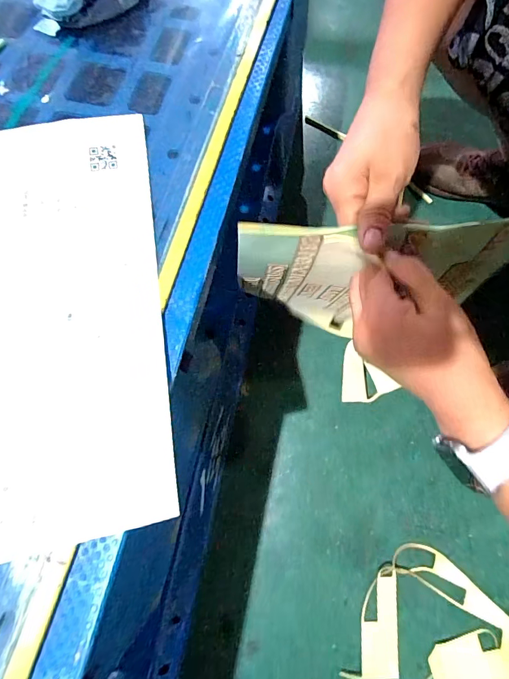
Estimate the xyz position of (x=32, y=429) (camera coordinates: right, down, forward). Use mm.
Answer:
(-130, 49, 265)

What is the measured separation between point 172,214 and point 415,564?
0.495 m

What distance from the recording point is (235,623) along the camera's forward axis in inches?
20.42

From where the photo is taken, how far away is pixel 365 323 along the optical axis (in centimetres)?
23.6

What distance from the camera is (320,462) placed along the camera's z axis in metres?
0.542

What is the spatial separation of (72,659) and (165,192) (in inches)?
11.04

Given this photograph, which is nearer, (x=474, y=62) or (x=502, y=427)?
(x=502, y=427)

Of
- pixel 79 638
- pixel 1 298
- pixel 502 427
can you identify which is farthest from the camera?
pixel 1 298

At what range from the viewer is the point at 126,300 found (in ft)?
0.905

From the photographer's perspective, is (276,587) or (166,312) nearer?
(166,312)

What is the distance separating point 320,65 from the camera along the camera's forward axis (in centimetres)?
64.5

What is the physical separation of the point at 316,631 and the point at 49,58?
66.8 centimetres

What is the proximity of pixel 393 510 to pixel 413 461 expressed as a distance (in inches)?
2.57

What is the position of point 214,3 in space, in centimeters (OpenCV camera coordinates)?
(-3.9, -32.7, 32.3)

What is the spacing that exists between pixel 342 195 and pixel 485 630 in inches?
21.25

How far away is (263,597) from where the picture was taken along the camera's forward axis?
0.519 metres

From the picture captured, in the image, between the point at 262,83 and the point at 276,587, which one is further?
the point at 276,587

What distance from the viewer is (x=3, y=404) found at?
0.883 feet

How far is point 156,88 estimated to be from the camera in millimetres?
313

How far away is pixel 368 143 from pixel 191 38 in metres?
0.225

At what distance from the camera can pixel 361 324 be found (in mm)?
240

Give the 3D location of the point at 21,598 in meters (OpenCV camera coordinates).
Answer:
(-0.118, 0.130, 0.247)

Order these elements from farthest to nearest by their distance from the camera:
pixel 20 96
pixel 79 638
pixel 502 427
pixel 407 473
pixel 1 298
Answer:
pixel 407 473 > pixel 20 96 > pixel 1 298 > pixel 79 638 > pixel 502 427
